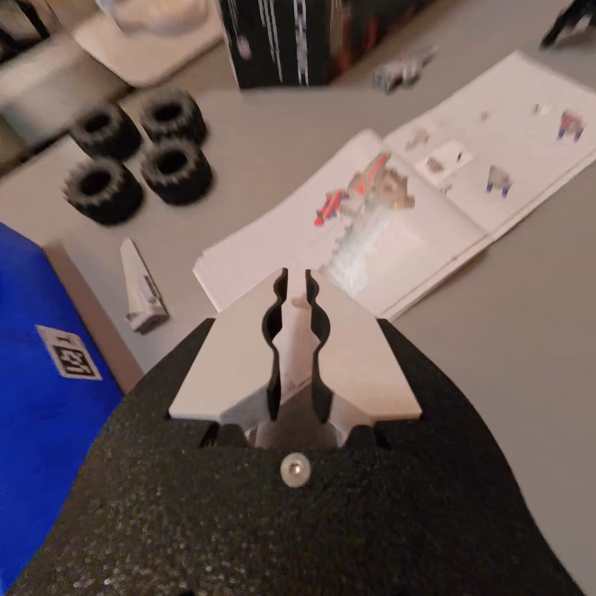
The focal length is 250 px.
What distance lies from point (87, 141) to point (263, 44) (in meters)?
0.183

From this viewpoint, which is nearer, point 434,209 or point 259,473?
point 259,473

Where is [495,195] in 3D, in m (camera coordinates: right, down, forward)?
(0.160, -0.083, 0.202)

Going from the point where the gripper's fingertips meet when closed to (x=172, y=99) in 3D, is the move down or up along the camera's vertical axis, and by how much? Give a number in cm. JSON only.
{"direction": "up", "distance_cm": 17.4}

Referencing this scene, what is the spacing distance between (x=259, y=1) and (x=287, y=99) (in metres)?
0.070

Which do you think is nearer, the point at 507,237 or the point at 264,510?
the point at 264,510

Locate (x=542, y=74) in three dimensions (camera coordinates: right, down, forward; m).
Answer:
(0.237, -0.217, 0.243)

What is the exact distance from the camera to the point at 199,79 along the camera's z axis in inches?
11.07

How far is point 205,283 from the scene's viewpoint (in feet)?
0.658

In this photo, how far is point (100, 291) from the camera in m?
0.206

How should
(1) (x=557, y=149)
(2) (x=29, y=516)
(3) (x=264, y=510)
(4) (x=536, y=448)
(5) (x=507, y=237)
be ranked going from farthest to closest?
(1) (x=557, y=149) → (5) (x=507, y=237) → (4) (x=536, y=448) → (2) (x=29, y=516) → (3) (x=264, y=510)

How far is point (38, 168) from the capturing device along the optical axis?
256 mm

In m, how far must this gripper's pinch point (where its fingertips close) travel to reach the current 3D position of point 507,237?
0.170

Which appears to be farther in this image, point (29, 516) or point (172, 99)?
point (172, 99)

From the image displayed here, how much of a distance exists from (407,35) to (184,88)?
9.99 inches

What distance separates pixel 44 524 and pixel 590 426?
0.268 m

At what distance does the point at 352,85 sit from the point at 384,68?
0.106ft

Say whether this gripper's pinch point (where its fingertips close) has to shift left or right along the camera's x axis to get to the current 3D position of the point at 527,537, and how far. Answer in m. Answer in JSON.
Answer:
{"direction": "right", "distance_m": 0.041}

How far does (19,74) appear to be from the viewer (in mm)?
310

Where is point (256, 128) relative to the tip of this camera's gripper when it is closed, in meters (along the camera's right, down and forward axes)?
(-0.041, -0.155, 0.098)

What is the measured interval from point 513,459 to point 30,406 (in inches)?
9.90

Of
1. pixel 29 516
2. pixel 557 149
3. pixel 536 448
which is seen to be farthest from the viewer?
pixel 557 149

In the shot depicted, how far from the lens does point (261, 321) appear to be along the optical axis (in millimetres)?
95

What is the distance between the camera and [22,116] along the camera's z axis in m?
0.284

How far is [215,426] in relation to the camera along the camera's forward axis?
0.205 feet

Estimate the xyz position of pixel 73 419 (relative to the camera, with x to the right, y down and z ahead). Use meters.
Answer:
(-0.112, 0.061, 0.125)

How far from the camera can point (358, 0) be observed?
220mm
